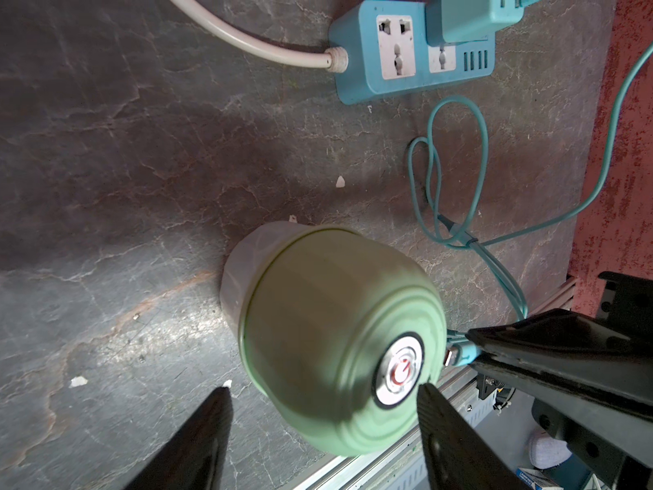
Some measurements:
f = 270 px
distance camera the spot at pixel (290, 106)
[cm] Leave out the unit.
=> 17.9
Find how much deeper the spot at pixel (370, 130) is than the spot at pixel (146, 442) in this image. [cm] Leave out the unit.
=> 5.5
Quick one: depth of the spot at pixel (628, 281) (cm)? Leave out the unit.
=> 15.7
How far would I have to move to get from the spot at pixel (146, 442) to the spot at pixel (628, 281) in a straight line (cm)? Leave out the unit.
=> 29.5
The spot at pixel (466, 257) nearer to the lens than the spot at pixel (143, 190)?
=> Nope.
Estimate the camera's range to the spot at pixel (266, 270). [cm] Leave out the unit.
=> 11.1
